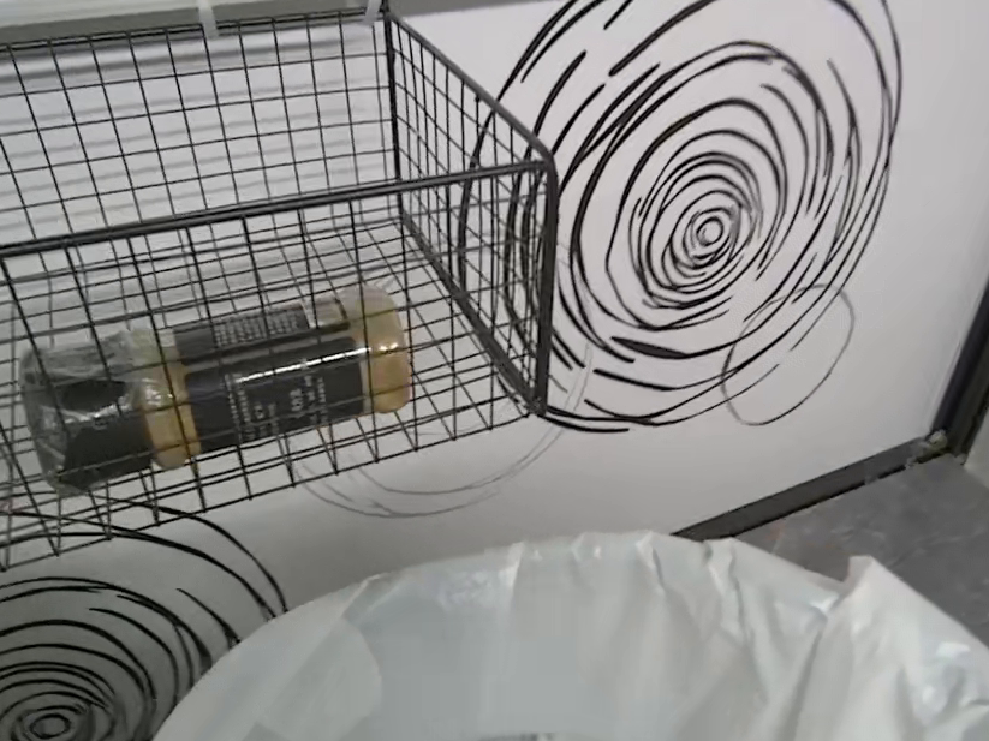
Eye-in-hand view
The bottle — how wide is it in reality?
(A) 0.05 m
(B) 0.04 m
B

